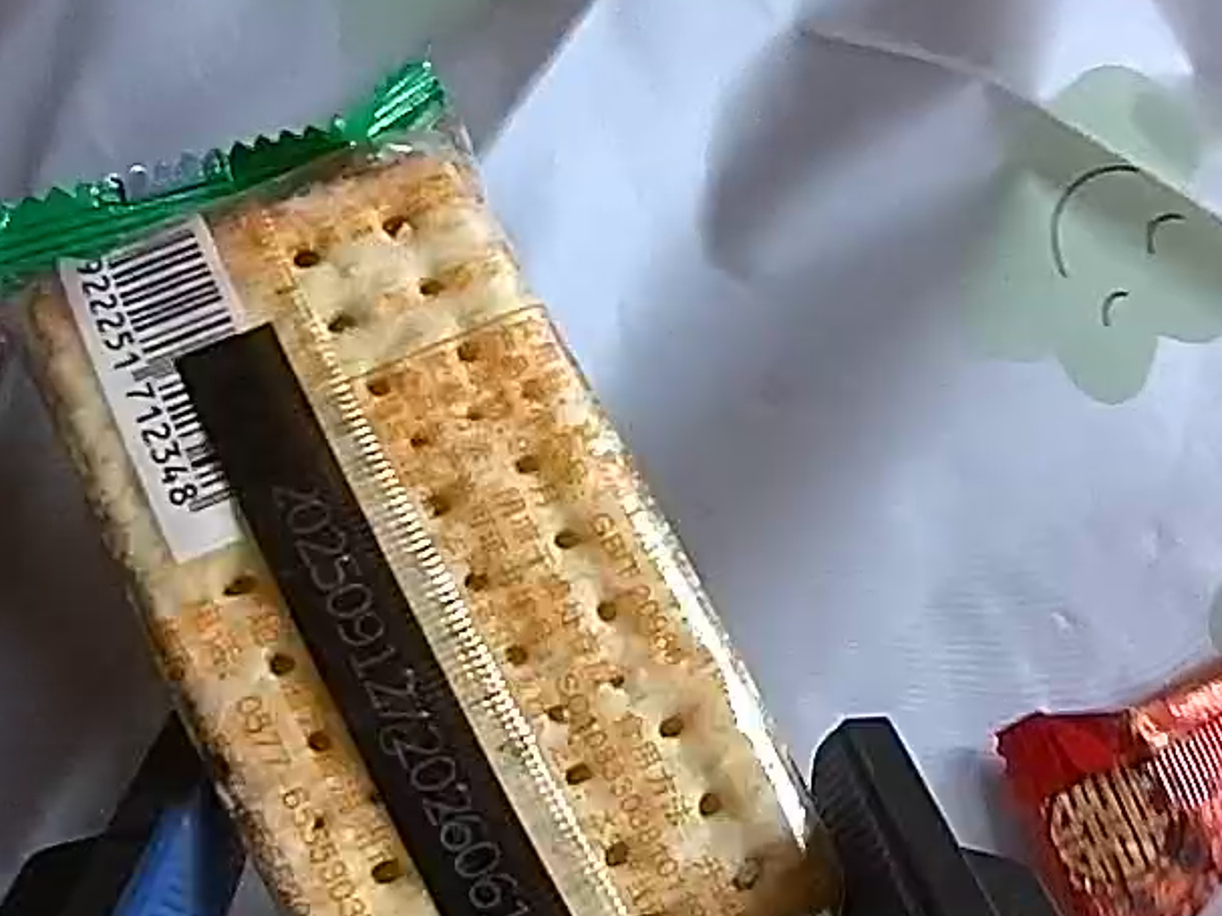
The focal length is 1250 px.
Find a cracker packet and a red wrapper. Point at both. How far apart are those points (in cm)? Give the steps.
Cracker packet: at (462, 691), depth ≈ 10.2 cm
Red wrapper: at (1144, 800), depth ≈ 12.9 cm
Gap in the image plane ≈ 8.2 cm
Depth gap = 12.9 - 10.2 = 2.7 cm
Distance = sqrt(gap in the image plane^2 + depth gap^2) = sqrt(8.2^2 + 2.7^2) = 8.6 cm
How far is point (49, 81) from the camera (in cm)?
18.0
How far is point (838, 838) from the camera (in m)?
0.10
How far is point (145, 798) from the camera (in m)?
0.10
